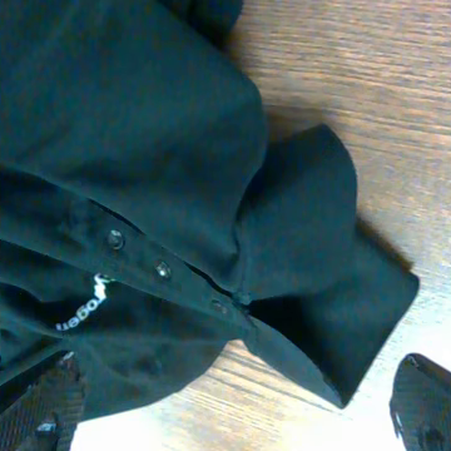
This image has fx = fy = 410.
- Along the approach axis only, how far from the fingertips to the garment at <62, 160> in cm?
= 11.9
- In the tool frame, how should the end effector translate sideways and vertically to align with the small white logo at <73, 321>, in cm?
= left: 10.1, then down: 8.5
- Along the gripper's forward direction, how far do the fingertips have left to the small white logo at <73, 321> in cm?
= 12.8
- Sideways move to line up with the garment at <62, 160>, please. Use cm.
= left: 8.6
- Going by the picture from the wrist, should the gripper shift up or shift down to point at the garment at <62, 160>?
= up
